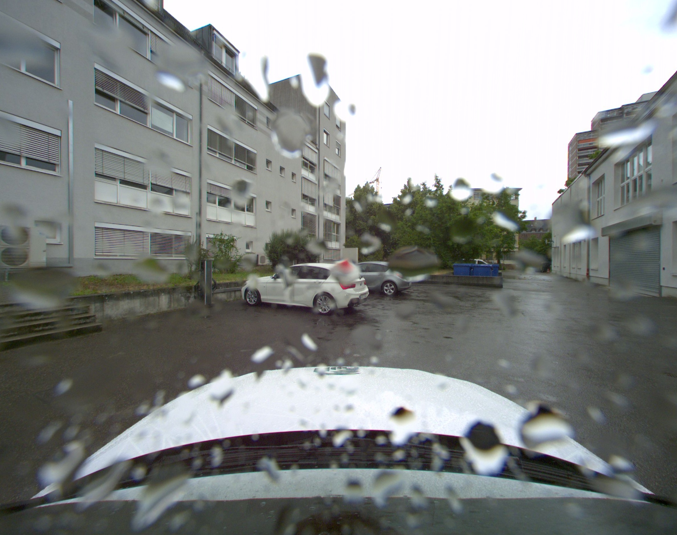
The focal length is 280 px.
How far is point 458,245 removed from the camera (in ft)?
82.2

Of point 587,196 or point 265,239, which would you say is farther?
point 587,196

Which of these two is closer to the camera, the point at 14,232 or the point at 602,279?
the point at 14,232

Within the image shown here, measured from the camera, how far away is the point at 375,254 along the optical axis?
2771cm

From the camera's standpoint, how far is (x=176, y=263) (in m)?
13.7

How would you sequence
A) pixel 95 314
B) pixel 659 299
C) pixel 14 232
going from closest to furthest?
pixel 95 314 → pixel 14 232 → pixel 659 299

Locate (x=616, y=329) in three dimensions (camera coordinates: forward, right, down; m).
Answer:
(6.39, 6.25, 1.36)

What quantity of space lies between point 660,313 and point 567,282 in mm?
15076

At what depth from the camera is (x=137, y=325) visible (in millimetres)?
6771

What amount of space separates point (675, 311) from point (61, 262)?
20.0m

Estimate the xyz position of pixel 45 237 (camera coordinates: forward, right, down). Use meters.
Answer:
(8.85, -9.67, -0.99)

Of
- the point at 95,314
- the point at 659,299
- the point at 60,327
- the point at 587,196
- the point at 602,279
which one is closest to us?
the point at 60,327

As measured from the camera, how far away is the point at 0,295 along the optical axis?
587 centimetres

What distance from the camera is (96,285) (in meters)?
7.82

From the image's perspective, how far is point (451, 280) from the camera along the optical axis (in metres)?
16.2

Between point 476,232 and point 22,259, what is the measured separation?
93.7 ft

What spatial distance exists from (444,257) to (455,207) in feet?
14.8

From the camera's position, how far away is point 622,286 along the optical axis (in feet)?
53.6

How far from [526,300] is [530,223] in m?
44.8

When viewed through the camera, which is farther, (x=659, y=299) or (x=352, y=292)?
(x=659, y=299)

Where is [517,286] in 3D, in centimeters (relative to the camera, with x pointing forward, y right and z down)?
(1735, 1103, 113)

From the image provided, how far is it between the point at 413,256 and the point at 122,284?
861 inches

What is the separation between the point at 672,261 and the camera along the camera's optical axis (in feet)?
38.1
